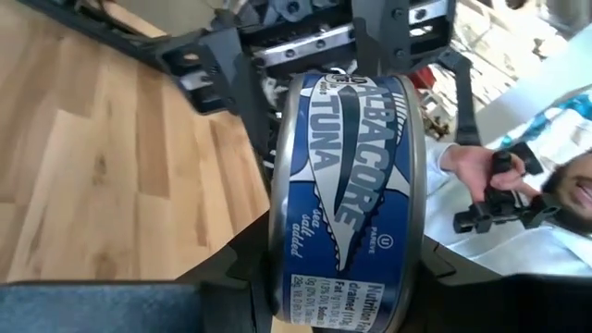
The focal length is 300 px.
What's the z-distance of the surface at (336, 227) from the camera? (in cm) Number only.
6.7
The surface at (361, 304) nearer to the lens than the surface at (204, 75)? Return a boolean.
true
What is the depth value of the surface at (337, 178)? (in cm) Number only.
6.8
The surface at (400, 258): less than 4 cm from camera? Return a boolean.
false
